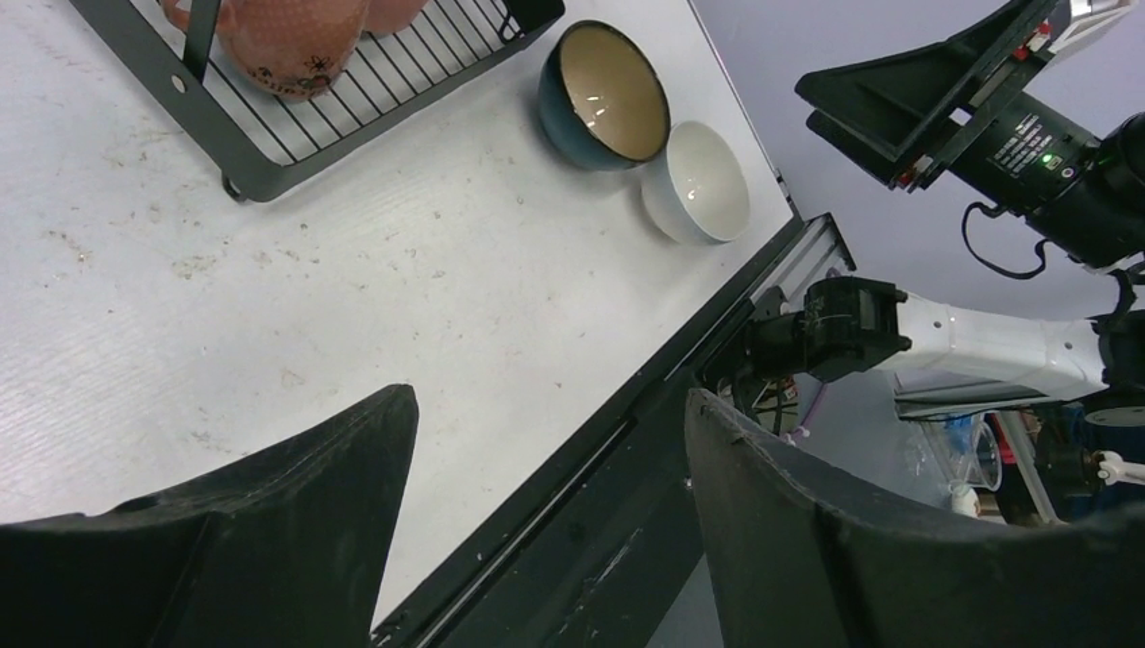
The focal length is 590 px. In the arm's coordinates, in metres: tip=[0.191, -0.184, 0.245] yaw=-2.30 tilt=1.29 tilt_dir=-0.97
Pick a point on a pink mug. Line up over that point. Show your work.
Pink mug: pixel (288, 39)
Going straight down, the gripper lands at: (291, 461)
Offset right in the picture ≈ -0.053 m
Offset up in the picture ≈ 0.203 m
Picture right, in the arm's axes = (cos(yaw), sin(yaw)) = (cos(-2.30), sin(-2.30)) = (-0.666, -0.746)
Picture up, in the arm's axes = (-sin(yaw), cos(yaw)) = (0.746, -0.666)
Move = offset right × picture right + offset up × picture up = -0.053 × (-0.666, -0.746) + 0.203 × (0.746, -0.666) = (0.187, -0.096) m
New position = tip + move = (0.191, -0.184) + (0.187, -0.096) = (0.378, -0.280) m
Distance to move = √(0.187² + (-0.096)²) = 0.210 m
Lined up already (within 0.02 m)? 0.210 ≥ 0.02, so no
